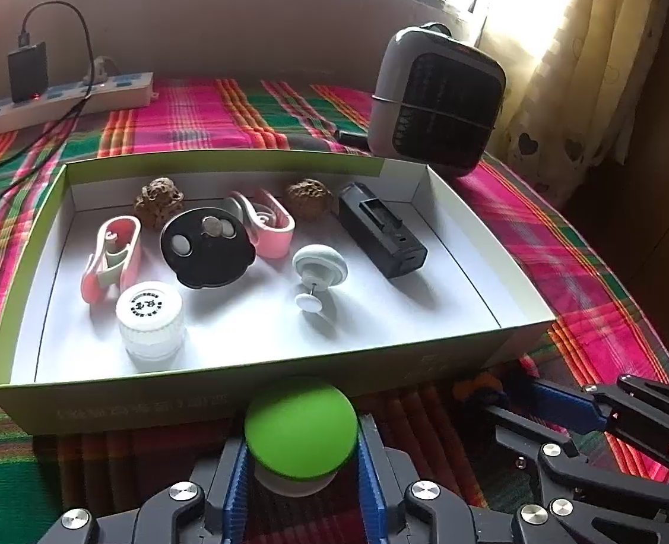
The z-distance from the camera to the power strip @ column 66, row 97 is 281 mm.
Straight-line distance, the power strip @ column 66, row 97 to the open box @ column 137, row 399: 373 mm.
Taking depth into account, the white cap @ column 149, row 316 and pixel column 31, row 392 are 54 mm apart.
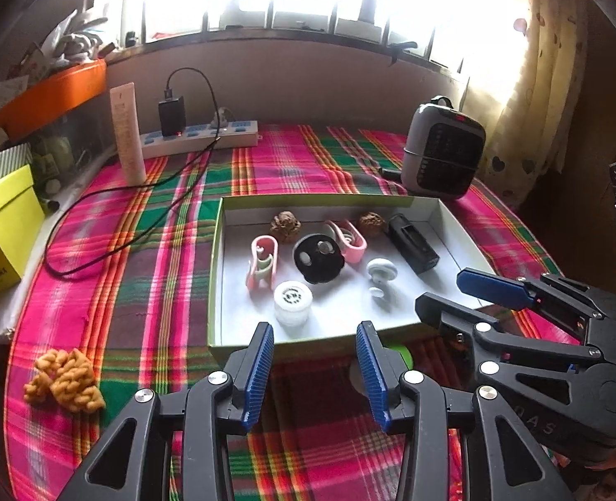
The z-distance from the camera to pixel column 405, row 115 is 582 mm.
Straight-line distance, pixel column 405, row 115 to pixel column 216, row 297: 658 mm.
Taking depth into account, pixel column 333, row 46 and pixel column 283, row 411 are 636 mm apart.
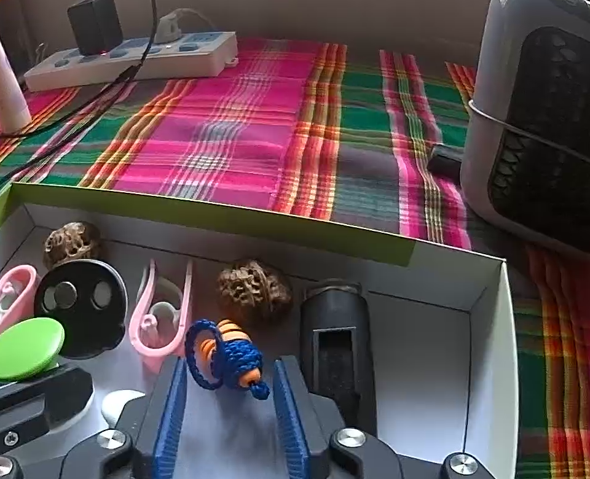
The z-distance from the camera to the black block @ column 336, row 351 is 117 mm.
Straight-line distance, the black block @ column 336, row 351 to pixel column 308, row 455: 49 mm.
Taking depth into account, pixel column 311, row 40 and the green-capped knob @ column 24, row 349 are 461 mm apart.
